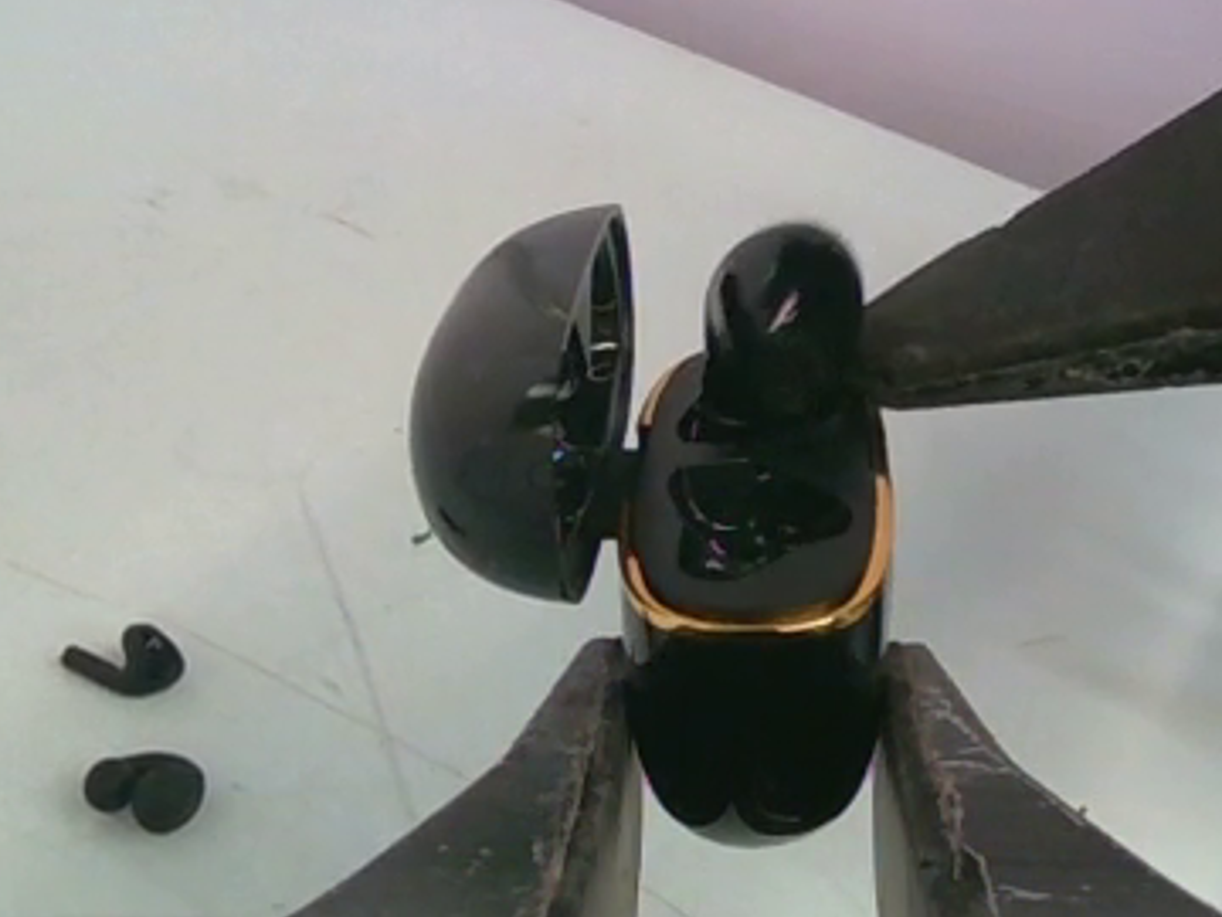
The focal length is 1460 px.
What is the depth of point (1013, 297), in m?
0.136
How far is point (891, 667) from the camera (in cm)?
13.4
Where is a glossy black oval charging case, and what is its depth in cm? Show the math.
Location: (741, 504)
Edge pixels: (424, 504), (890, 544)
Apparent span = √((890 - 424)² + (544 - 504)²) = 468 px
Actual span ≈ 3.8 cm
Depth = focal length × actual span / apparent span = 1460 × 3.8 / 468 = 11.9 cm
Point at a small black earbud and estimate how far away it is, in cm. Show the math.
Location: (782, 290)
Edge pixels: (776, 425), (791, 225)
Apparent span = √((791 - 776)² + (425 - 225)²) = 201 px
Actual span ≈ 1.8 cm
Depth = focal length × actual span / apparent span = 1460 × 1.8 / 201 = 13.1 cm
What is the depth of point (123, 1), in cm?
67.6
